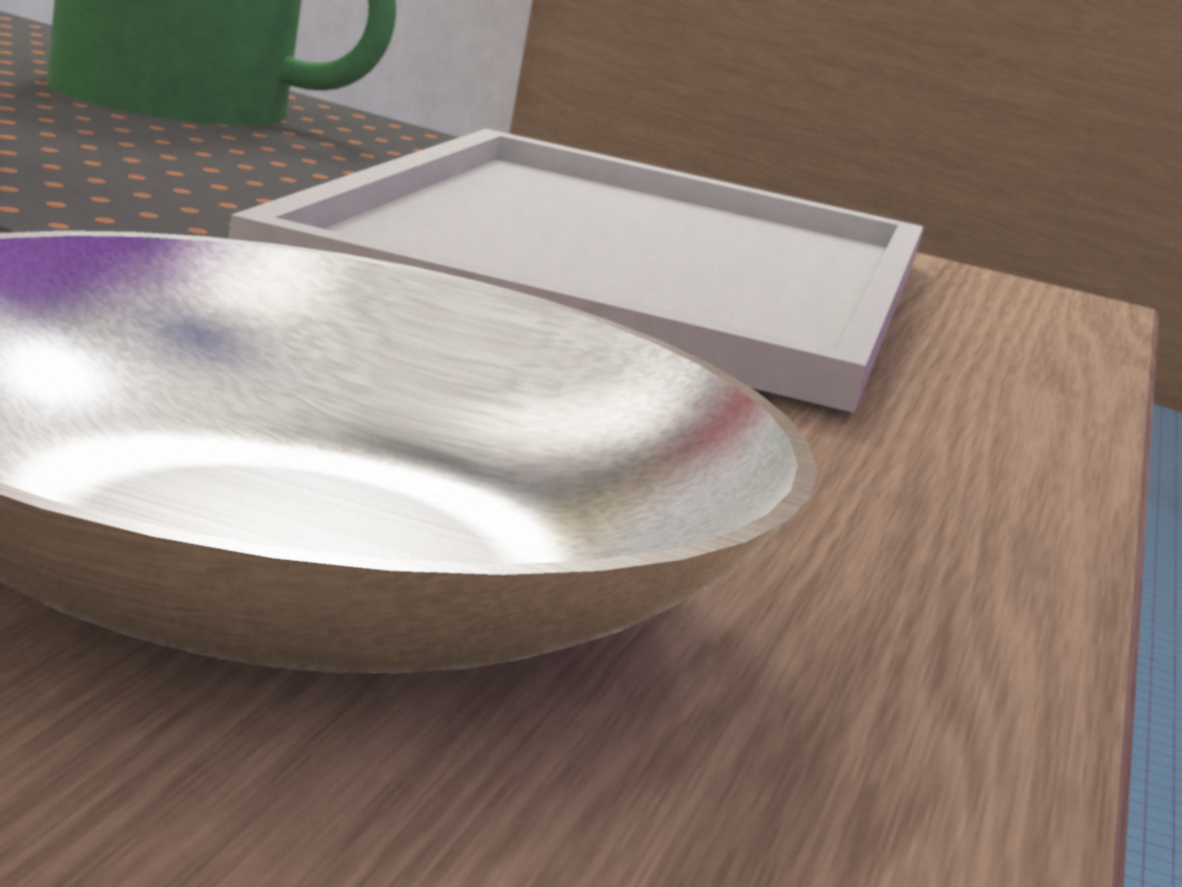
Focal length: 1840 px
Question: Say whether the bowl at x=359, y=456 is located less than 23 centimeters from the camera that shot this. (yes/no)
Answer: no

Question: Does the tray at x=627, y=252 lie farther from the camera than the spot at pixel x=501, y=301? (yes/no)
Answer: yes

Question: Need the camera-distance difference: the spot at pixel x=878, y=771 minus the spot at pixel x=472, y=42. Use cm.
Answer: approx. -441.7 centimeters

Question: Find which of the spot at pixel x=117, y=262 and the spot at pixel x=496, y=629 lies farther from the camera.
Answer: the spot at pixel x=117, y=262

